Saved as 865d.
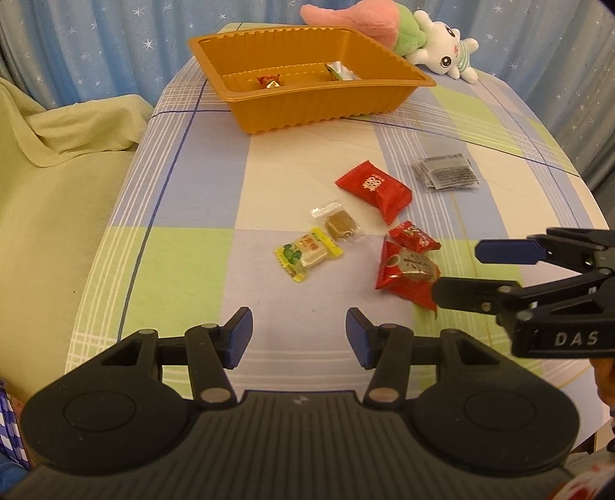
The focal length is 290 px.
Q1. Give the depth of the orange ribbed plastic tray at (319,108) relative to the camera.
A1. ~11.4 inches

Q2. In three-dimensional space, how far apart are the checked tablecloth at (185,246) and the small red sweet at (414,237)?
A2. ~7.5 inches

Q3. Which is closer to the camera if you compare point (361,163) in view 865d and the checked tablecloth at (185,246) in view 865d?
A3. the checked tablecloth at (185,246) in view 865d

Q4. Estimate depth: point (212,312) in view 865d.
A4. ~7.7 inches

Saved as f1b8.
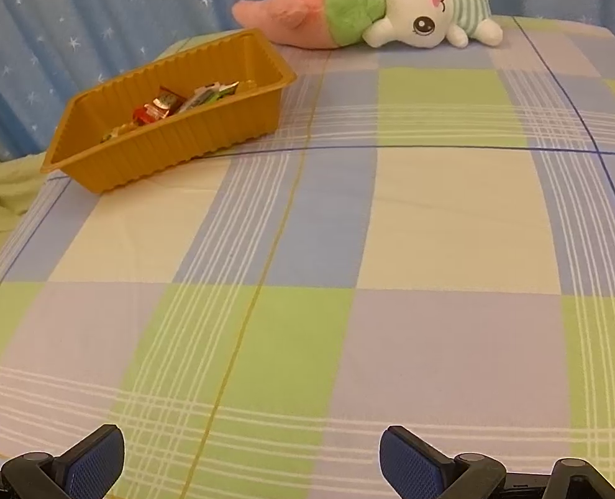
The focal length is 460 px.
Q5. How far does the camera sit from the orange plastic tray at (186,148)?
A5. ~18.3 inches

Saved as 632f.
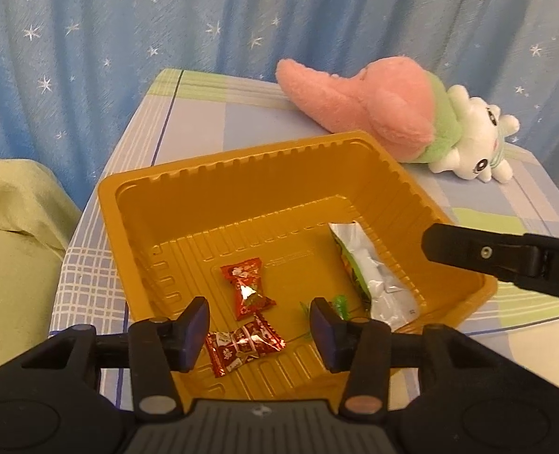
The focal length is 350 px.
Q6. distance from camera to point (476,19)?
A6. ~19.4 inches

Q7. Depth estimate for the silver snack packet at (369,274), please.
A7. ~11.5 inches

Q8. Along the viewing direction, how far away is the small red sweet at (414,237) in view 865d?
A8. ~9.1 inches

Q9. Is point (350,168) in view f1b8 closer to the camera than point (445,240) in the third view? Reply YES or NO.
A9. NO

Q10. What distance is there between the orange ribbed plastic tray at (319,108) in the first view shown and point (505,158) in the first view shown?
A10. ~12.1 inches

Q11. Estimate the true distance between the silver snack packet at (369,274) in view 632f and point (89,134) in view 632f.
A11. ~25.5 inches

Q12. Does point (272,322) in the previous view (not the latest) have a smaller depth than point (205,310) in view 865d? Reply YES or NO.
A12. NO

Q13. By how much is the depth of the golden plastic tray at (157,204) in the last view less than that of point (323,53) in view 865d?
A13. 5.0 inches

